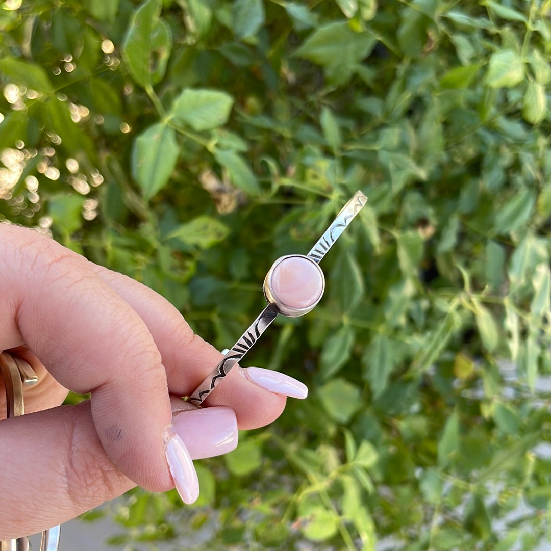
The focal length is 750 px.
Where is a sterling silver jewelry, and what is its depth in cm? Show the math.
Pixel: (278, 302)
Endpoints: (195, 404), (364, 196)
Size in pixels = sqrt((364 - 195)^2 + (404 - 196)^2) = 268 px
Real size: about 6.0 cm
Distance from the camera = focal length * real size / size in pixels = 750 * 6.0 / 268 = 16.8 cm
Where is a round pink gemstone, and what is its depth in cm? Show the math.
Pixel: (297, 283)
Endpoints: (277, 264), (317, 300)
Size in pixels = sqrt((317 - 277)^2 + (300 - 264)^2) = 54 px
Real size: about 1.2 cm
Distance from the camera = focal length * real size / size in pixels = 750 * 1.2 / 54 = 16.7 cm
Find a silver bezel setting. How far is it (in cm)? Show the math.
Pixel: (279, 303)
Endpoints: (279, 313), (305, 256)
Size in pixels = sqrt((305 - 279)^2 + (313 - 256)^2) = 63 px
Real size: about 1.4 cm
Distance from the camera = focal length * real size / size in pixels = 750 * 1.4 / 63 = 16.7 cm
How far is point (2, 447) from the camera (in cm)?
16.1
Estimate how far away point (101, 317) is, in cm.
16.6
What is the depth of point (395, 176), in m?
0.227
